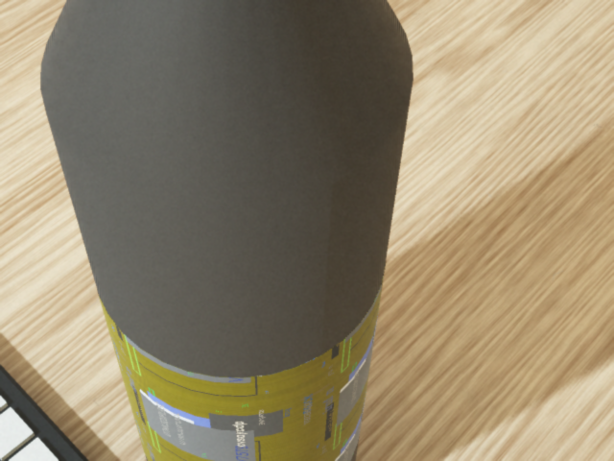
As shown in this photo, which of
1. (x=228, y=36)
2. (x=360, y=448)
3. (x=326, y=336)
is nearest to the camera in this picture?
(x=228, y=36)

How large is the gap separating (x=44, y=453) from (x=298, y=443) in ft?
0.449

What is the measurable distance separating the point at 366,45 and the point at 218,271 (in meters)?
0.062

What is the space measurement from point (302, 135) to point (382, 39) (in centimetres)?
3.1

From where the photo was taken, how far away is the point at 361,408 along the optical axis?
0.352m

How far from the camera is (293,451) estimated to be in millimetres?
321

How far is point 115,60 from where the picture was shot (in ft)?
0.658

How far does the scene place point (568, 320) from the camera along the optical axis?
46.4cm

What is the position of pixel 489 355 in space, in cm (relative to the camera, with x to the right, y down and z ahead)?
(8.4, 5.7, 45.2)

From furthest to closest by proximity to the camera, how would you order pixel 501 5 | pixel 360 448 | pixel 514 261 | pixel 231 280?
pixel 501 5 > pixel 514 261 > pixel 360 448 > pixel 231 280

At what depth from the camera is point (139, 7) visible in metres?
0.193

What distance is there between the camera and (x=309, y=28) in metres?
0.197

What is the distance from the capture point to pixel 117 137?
8.14 inches

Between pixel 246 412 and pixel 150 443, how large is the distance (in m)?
0.070

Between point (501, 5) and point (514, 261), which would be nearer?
point (514, 261)

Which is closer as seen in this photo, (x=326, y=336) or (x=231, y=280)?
(x=231, y=280)

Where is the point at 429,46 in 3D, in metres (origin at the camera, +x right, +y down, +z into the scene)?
(0.071, -0.106, 0.568)

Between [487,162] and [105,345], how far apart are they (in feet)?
0.715

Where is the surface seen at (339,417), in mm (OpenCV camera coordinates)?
(11, 61, 324)

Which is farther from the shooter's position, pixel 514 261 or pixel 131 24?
pixel 514 261

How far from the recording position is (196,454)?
1.054ft

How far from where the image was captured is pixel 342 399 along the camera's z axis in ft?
1.032

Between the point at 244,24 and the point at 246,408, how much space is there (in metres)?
0.133
